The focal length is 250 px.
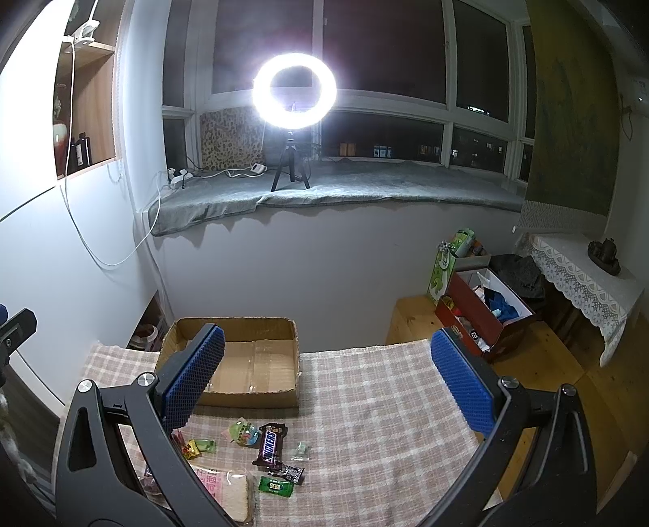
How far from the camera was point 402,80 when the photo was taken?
1.226 metres

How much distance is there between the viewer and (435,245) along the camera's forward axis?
0.899 meters

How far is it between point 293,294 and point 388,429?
0.647 metres

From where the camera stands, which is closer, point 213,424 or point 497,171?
point 213,424

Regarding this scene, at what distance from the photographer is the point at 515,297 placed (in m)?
0.692

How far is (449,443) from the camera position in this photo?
28.2 centimetres

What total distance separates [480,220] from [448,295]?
1.108 feet

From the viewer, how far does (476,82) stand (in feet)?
4.001

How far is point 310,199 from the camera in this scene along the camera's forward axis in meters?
0.745

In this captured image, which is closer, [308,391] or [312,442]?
[312,442]

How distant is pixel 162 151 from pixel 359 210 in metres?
0.852

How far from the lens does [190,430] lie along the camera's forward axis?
0.975 feet

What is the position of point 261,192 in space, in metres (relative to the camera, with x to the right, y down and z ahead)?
(-0.207, -0.203, 0.767)

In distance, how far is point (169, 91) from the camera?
95.7 cm

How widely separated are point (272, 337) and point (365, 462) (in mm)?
306

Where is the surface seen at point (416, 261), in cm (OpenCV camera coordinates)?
(35.0, 2.2, 92.4)

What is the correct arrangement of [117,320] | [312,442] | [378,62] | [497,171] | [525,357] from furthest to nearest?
[497,171]
[378,62]
[525,357]
[117,320]
[312,442]

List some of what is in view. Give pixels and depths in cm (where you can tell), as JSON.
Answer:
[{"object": "bright ring light", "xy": [295, 91]}, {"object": "red box", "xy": [483, 312], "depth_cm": 66.6}, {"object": "green bag", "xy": [446, 263], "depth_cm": 86.4}, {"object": "checked cloth", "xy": [377, 405], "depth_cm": 36.7}, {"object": "green round candy", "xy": [243, 432], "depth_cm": 29.9}, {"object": "bread pack", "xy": [227, 495]}]
